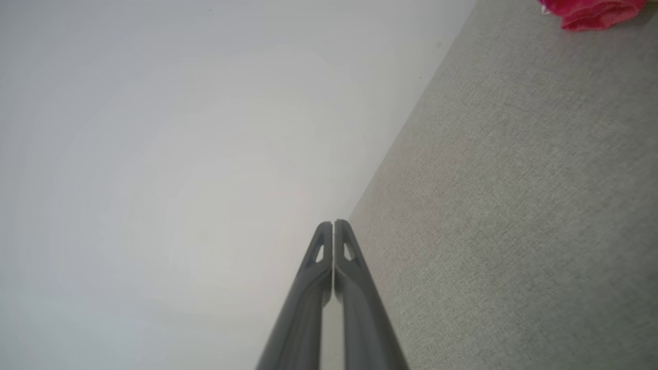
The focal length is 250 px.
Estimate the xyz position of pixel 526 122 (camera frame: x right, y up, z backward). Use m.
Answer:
(0.142, 0.045, -0.177)

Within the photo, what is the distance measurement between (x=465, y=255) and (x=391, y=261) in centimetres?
10.2

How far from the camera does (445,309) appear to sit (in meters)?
0.19

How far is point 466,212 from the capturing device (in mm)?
204

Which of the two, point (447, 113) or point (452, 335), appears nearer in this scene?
point (452, 335)

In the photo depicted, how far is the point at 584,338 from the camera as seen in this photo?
0.12 m

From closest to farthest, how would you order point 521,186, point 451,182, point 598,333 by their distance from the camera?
point 598,333, point 521,186, point 451,182

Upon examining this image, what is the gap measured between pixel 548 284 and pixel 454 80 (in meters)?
0.23

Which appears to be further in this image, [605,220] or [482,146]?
[482,146]

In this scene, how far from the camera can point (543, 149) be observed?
0.522ft

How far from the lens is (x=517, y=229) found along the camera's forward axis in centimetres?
16.0

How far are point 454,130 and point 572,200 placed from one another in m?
0.14

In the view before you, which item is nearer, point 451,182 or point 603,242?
point 603,242

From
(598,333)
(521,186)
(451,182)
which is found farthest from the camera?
(451,182)

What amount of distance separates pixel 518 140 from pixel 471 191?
50mm

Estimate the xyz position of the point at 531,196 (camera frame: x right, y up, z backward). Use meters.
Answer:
(0.130, -0.007, -0.158)

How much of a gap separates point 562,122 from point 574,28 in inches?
2.72

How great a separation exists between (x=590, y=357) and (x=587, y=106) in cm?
13.4

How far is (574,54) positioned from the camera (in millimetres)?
156

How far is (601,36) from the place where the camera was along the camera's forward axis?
0.14 metres

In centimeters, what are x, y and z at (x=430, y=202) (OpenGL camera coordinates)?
(10.2, -1.8, -25.3)

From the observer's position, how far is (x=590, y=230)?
12.4 centimetres

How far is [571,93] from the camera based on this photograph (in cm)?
15.1
